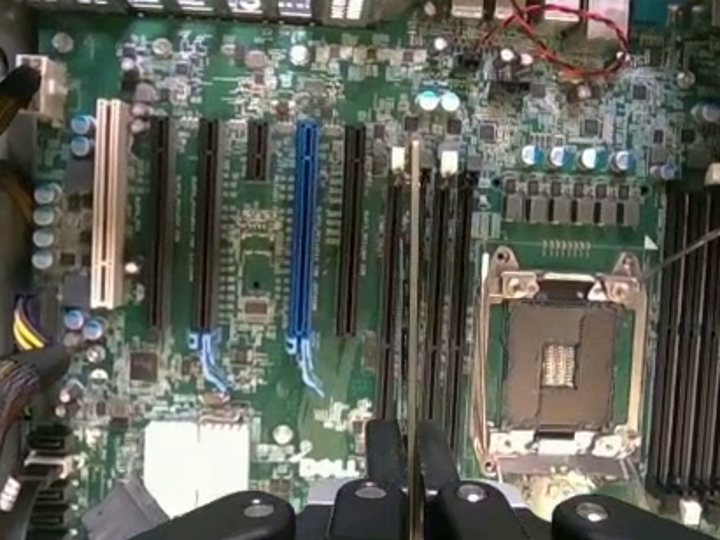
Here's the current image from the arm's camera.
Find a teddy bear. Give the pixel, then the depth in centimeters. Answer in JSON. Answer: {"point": null, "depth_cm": null}
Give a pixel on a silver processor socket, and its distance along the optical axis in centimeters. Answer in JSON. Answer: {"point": [559, 360], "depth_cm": 30.7}
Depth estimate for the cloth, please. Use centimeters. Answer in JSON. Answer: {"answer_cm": null}
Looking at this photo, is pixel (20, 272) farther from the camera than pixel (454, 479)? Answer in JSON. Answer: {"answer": true}
